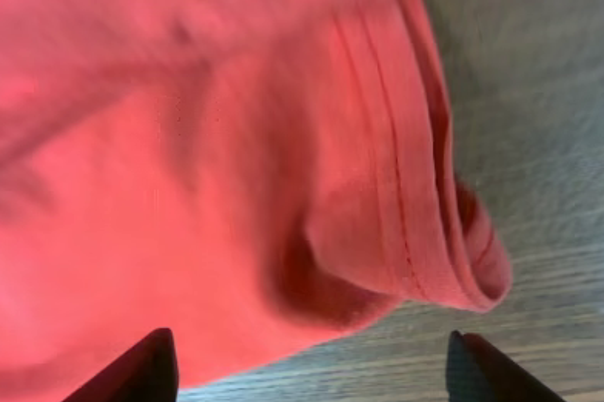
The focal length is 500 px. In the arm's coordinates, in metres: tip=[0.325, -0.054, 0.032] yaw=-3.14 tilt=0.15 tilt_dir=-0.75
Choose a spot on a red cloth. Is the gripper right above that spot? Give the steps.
Red cloth: at (145, 128)
Going straight down, the gripper lands at: (340, 256)
Offset right in the picture ~ -0.053 m
Offset up in the picture ~ 0.031 m
Picture right, in the arm's axes = (cos(yaw), sin(yaw)) = (cos(-3.14), sin(-3.14)) = (-1.000, -0.002)
Picture up, in the arm's axes = (-sin(yaw), cos(yaw)) = (0.002, -1.000)
Move = offset right * picture right + offset up * picture up = -0.053 * (-1.000, -0.002) + 0.031 * (0.002, -1.000) = (0.053, -0.031) m
New position = tip + move = (0.325, -0.054) + (0.053, -0.031) = (0.378, -0.085) m
Length of the move = sqrt(0.053**2 + (-0.031)**2) = 0.061 m
Lined up (within 0.02 m)? 0.061 >= 0.02, so no
